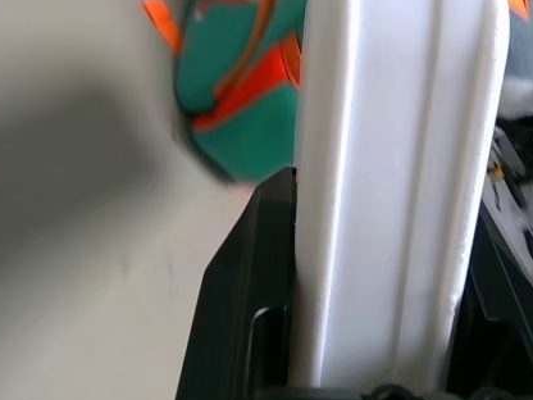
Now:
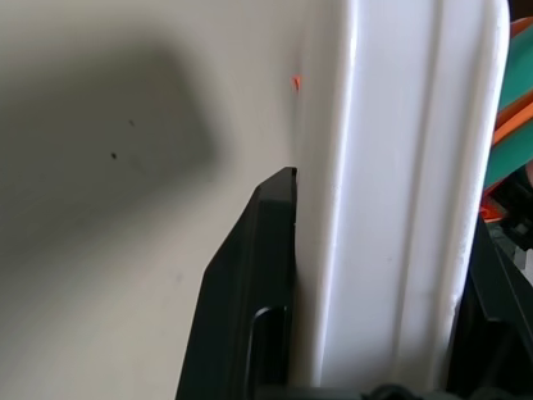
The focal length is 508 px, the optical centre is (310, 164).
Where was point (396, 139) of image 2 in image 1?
moved
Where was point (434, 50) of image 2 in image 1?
moved
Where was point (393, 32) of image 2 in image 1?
moved
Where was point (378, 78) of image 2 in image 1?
moved
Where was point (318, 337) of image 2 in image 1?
moved
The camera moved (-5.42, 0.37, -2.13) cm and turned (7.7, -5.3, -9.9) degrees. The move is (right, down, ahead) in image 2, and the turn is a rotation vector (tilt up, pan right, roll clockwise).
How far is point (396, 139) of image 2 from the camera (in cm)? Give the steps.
Match in image 1: it moved, so can't triangulate
Estimated depth ≈ 7.6 cm
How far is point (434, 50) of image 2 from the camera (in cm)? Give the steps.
Match in image 1: it moved, so can't triangulate
Estimated depth ≈ 7.3 cm
